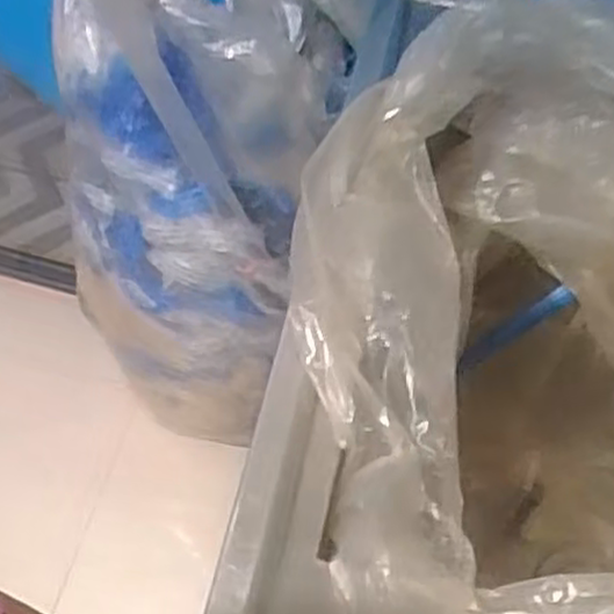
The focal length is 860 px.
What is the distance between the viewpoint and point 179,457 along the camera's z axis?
176.2cm

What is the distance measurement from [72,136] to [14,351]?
84.0 cm

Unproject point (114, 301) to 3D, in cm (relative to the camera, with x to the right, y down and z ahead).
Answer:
(-27.3, -0.3, 124.2)

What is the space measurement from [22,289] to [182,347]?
28.71 inches

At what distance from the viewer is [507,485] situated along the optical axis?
874 millimetres

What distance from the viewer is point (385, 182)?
71.0 cm

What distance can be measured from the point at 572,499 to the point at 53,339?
4.000 ft

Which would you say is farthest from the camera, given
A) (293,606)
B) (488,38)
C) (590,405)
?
(590,405)

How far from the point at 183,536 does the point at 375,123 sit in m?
1.354

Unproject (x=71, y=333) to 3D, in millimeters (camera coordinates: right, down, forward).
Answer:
(-481, 62, 1776)

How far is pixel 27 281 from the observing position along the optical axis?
72.46 inches

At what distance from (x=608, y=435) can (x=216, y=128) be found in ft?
1.836

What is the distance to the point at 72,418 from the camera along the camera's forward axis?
178.6 cm

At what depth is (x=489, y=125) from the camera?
2.650 ft

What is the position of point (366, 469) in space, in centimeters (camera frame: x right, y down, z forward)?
(4.0, 11.0, 56.7)

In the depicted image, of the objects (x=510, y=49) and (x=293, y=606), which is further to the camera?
(x=510, y=49)

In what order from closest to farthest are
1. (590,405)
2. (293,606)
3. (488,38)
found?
1. (293,606)
2. (488,38)
3. (590,405)

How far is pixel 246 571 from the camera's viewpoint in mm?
524

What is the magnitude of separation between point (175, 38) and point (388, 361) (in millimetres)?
546

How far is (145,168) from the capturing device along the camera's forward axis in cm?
105.3

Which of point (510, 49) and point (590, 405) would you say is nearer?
point (510, 49)

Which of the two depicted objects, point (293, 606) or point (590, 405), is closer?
point (293, 606)

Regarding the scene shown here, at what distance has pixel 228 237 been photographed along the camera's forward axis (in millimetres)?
1067
